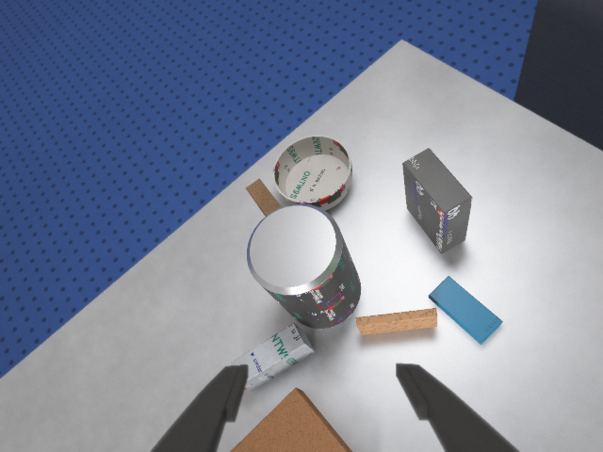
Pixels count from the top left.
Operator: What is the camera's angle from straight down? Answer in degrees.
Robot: 30°
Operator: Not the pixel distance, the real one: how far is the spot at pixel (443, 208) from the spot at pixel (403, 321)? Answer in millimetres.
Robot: 97 millimeters
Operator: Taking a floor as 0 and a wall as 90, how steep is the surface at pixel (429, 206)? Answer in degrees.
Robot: 90°
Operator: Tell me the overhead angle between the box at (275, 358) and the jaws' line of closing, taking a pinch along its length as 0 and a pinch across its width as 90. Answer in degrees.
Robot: 28°
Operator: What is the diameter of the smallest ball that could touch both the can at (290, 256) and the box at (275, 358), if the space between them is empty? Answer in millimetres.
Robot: 5 millimeters
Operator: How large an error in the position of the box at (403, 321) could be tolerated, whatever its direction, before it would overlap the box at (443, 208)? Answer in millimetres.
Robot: 60 millimeters
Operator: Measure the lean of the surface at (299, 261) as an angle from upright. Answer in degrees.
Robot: 90°
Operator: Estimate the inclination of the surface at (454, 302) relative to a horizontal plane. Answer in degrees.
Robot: 0°
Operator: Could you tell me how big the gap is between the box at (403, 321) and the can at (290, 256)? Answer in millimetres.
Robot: 13 millimeters
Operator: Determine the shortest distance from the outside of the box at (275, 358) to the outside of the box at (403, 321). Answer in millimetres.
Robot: 45 millimeters
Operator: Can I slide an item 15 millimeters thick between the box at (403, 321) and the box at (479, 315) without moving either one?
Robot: No
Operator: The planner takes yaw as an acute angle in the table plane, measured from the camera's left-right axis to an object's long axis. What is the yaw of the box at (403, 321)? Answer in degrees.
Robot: 3°
